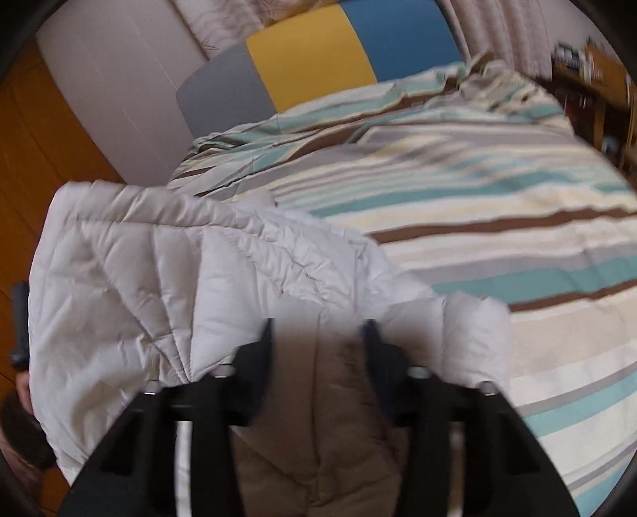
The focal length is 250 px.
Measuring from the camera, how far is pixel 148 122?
0.98 metres

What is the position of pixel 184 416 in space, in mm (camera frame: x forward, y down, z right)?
(60, 49, -44)

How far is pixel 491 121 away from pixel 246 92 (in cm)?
79.6

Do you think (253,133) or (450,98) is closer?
(450,98)

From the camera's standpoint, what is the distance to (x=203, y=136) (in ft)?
2.65

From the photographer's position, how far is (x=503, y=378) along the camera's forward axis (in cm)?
8.2

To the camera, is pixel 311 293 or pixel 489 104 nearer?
pixel 311 293

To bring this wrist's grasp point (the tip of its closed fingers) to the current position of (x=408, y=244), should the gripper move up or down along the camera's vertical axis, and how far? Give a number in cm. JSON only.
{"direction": "up", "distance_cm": 5.6}

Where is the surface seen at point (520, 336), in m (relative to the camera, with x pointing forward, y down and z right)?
(0.119, 0.047, 0.136)

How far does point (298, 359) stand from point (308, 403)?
0.03 metres

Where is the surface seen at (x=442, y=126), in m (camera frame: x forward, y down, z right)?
(0.263, -0.192, 0.169)

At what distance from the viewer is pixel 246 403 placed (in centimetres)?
7.1

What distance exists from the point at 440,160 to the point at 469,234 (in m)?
0.11

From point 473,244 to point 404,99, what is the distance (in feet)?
2.18

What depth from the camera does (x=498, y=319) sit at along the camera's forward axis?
0.10 m

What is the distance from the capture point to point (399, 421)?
2.54 inches

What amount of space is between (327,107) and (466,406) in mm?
841

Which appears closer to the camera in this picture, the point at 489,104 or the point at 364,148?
the point at 364,148

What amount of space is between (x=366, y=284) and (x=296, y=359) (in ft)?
0.23

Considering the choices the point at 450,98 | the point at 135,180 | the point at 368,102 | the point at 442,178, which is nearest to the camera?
the point at 442,178

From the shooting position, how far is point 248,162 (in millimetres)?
489

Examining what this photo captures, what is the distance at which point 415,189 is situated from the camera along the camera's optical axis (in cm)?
23.6

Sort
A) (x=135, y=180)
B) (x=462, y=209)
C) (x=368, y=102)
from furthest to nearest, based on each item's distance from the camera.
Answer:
(x=135, y=180) > (x=368, y=102) > (x=462, y=209)

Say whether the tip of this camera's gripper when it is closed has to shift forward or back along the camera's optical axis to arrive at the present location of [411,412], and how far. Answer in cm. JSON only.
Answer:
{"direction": "back", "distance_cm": 6.5}

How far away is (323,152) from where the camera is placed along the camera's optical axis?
1.122ft

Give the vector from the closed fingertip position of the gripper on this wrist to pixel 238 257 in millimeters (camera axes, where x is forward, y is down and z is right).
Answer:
(25, -43, -53)

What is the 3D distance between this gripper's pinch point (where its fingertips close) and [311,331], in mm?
9
